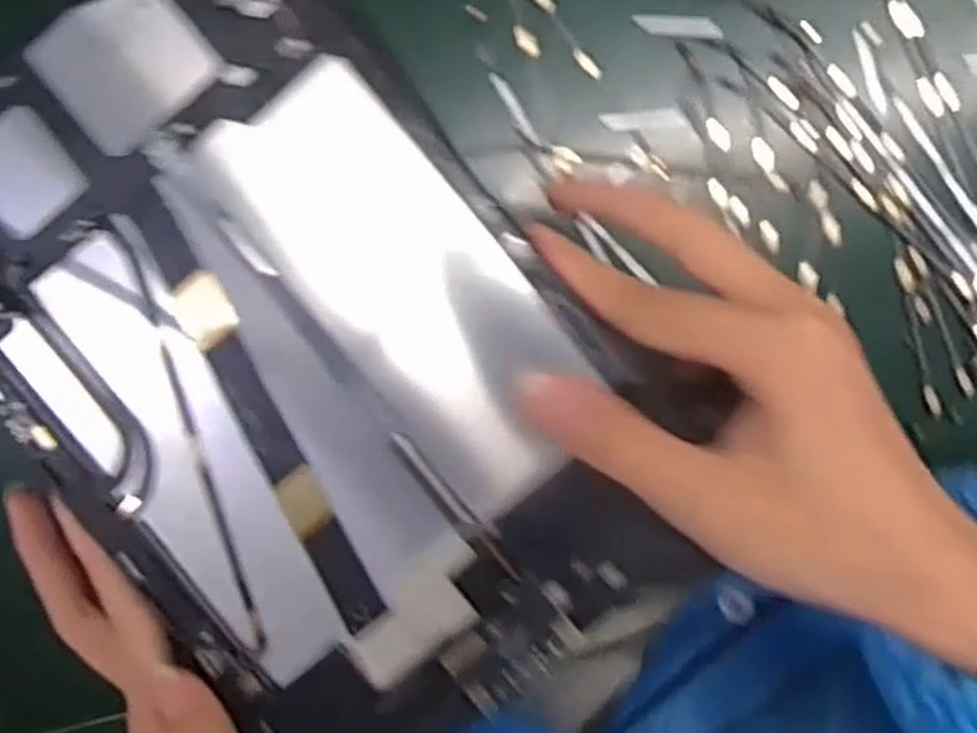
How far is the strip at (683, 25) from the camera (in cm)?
37.0
